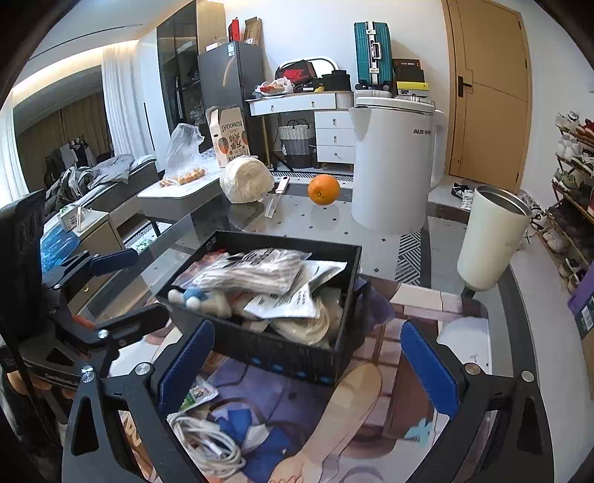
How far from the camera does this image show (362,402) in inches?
6.57

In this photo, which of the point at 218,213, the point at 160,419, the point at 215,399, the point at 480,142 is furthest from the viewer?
the point at 480,142

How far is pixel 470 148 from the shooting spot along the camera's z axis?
1615 millimetres

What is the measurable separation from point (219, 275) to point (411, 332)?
0.16 m

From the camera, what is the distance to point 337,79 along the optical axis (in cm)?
142.6

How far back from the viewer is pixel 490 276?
8.82 inches

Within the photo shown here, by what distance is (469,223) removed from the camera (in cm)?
23.6

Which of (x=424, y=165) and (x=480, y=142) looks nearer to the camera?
(x=424, y=165)

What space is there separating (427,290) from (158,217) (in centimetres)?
130.2

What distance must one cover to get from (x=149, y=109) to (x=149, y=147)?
609 millimetres

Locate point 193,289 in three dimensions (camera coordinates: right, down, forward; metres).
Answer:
(-0.105, 0.029, 0.189)

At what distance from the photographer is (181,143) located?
3.096 feet

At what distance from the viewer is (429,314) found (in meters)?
0.23

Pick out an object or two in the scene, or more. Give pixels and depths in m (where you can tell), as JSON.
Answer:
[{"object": "black box", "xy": [281, 356], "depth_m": 0.164}, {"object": "coiled white cable", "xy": [211, 442]}, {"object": "green-white sachet", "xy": [198, 394], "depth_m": 0.174}, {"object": "cream cup", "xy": [489, 237], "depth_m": 0.200}, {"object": "small blue-white plush", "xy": [195, 295], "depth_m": 0.183}, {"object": "white appliance", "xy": [393, 167], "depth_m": 0.306}]

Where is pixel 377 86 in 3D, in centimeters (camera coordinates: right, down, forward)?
(54.2, -133.3, 134.2)

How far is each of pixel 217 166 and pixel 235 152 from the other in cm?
13.2

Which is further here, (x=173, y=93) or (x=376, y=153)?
(x=173, y=93)

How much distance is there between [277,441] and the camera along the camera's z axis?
14.3 cm
